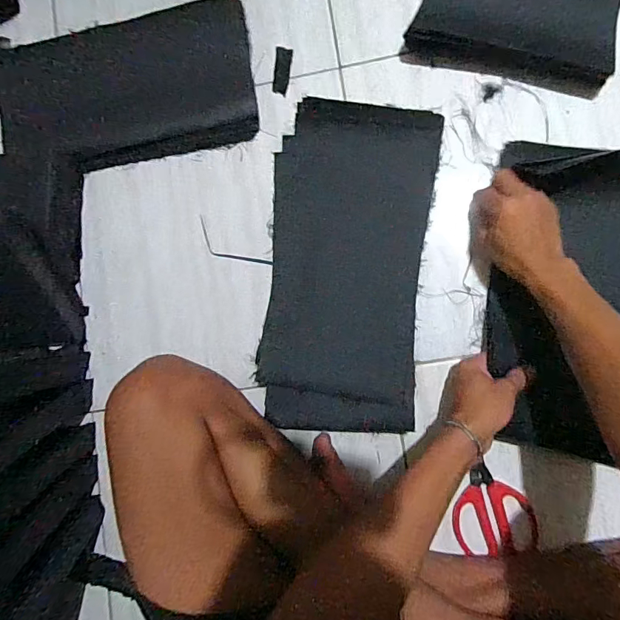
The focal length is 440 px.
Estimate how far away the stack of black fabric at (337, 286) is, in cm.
54.7
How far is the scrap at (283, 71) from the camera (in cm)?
60.0
